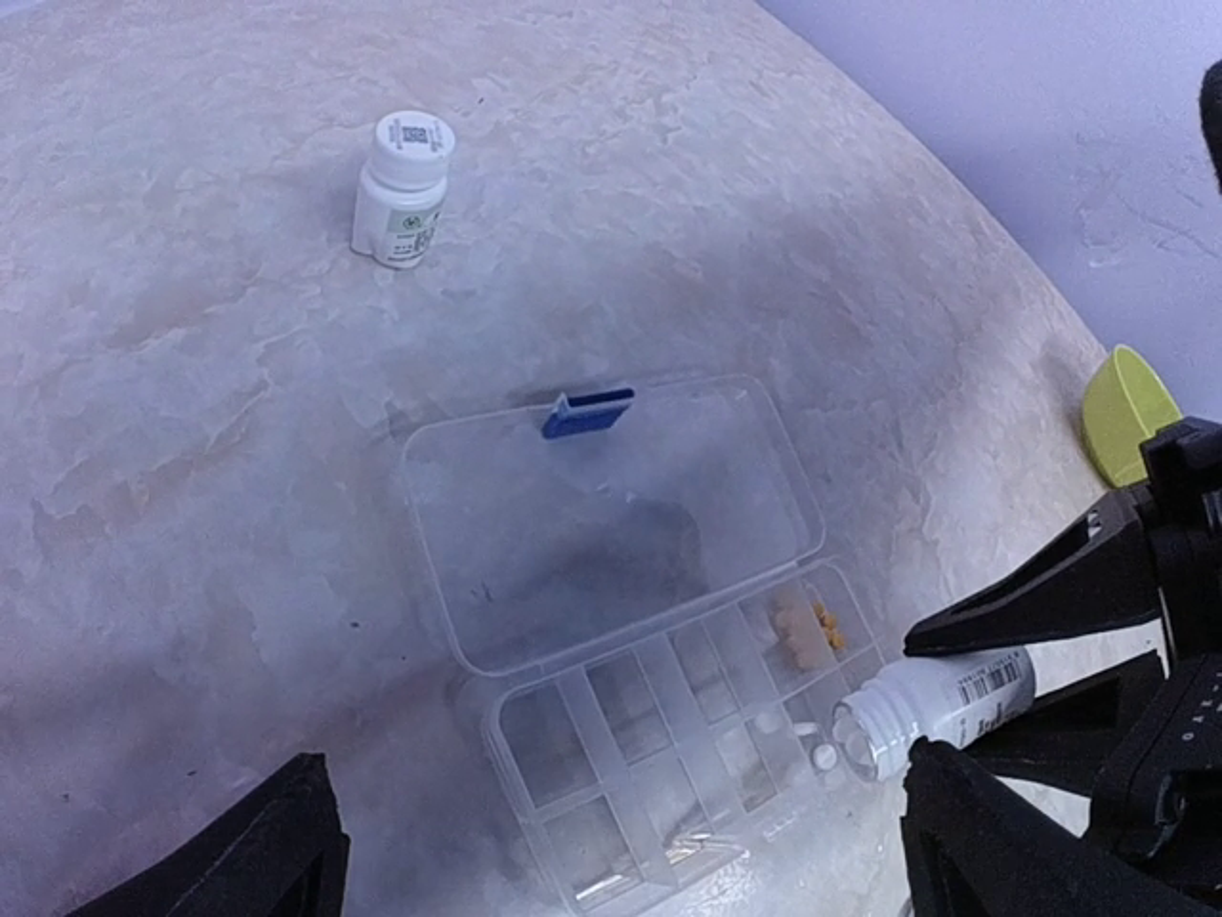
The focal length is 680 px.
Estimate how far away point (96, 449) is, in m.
0.15
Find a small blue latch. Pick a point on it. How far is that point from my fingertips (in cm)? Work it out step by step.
Where the fingertips would meet: at (621, 793), depth ≈ 9.4 cm
Small blue latch: at (587, 411), depth ≈ 20.7 cm
Ahead = object depth - fingertip depth = 20.7 - 9.4 = 11.3 cm
Right of the fingertips ≈ -0.9 cm
Down from the fingertips ≈ -6.5 cm
Total distance = √(ahead² + right² + down²) = √(11.3² + (-0.9)² + (-6.5)²) = 13.1 cm
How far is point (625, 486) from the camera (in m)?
0.21
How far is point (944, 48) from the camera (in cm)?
51.3
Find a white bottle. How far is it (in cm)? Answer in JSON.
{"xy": [401, 191], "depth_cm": 19.0}
